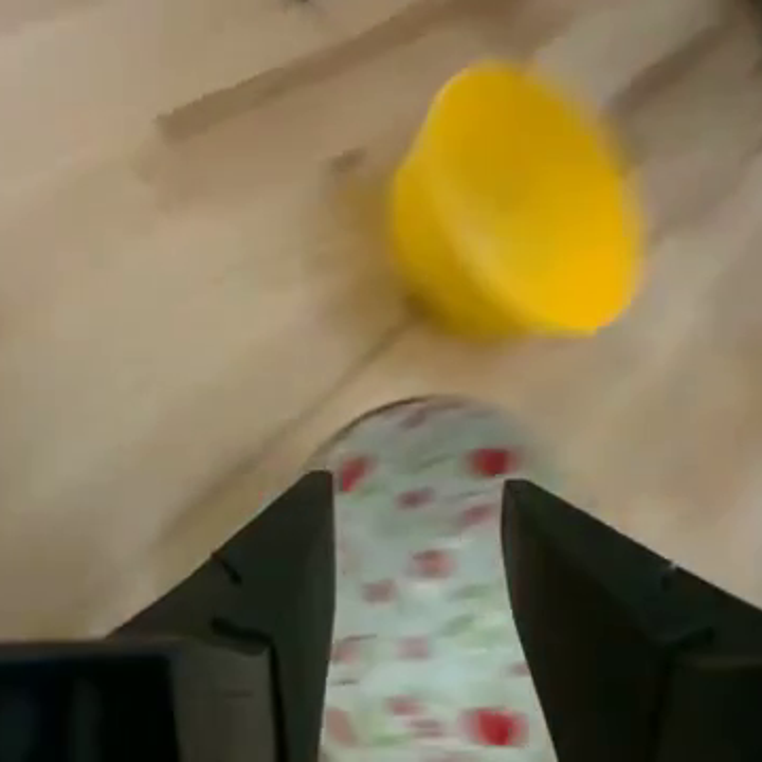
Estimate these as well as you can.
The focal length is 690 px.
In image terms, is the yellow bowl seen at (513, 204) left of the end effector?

no

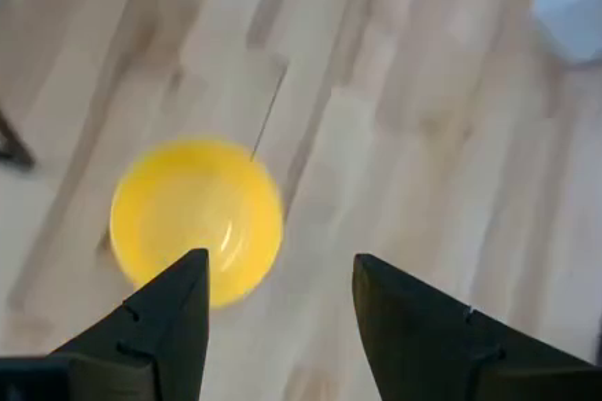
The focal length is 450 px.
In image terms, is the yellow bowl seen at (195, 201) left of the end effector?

yes

